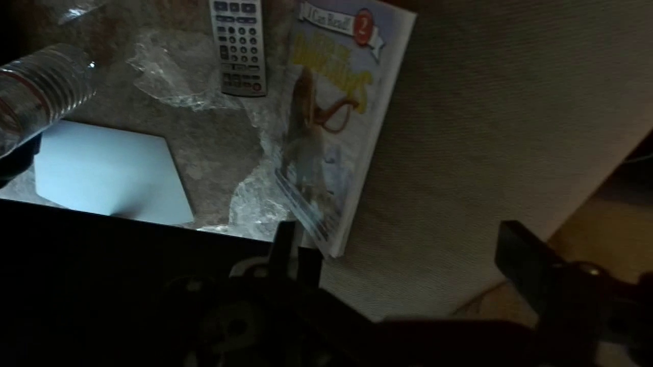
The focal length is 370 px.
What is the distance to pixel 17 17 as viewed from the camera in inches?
15.76

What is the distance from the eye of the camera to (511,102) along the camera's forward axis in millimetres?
259

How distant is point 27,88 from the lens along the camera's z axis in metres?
0.341

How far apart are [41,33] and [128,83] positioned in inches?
3.85

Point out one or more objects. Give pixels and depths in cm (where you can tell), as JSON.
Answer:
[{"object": "black monitor", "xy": [102, 285], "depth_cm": 36.8}, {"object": "small table", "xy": [219, 135], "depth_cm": 46.4}, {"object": "clear bottle", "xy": [48, 92]}, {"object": "book", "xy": [336, 122], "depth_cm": 32.7}, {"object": "grey remote control", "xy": [240, 51], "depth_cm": 39.1}]

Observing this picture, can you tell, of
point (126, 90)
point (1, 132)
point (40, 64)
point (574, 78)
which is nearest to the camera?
point (574, 78)

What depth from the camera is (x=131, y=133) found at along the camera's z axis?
47.8 cm

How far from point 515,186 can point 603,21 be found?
124 mm

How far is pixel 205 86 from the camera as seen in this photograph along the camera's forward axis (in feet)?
1.373

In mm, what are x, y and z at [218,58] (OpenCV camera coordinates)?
(-118, -136, 398)

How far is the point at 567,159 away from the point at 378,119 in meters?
0.144

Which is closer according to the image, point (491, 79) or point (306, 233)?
point (491, 79)

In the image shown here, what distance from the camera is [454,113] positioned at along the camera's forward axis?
272 mm

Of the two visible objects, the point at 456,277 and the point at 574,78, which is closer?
the point at 574,78

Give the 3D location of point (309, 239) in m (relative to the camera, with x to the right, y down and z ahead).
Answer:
(-0.021, 0.058, 0.401)

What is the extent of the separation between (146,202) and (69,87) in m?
0.201

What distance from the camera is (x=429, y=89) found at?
26.9cm

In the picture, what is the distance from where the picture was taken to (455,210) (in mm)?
315
